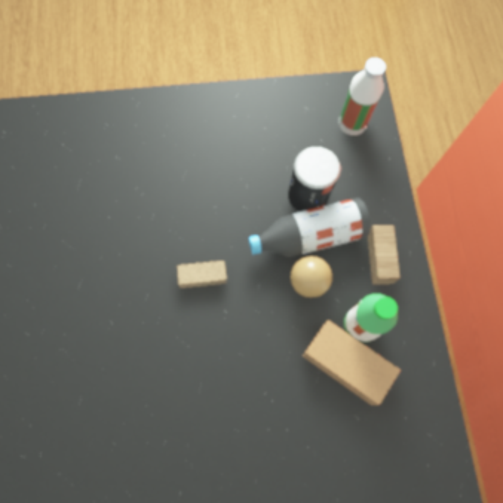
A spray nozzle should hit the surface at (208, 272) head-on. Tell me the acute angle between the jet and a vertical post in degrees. 1
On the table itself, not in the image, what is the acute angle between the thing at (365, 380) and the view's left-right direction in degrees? 35
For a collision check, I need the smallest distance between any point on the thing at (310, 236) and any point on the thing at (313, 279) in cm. 1
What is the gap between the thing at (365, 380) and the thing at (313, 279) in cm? 4
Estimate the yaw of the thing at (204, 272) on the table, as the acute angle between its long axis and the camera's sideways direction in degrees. 7
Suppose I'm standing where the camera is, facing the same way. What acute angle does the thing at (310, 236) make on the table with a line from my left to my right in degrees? 16
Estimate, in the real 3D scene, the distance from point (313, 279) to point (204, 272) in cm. 18
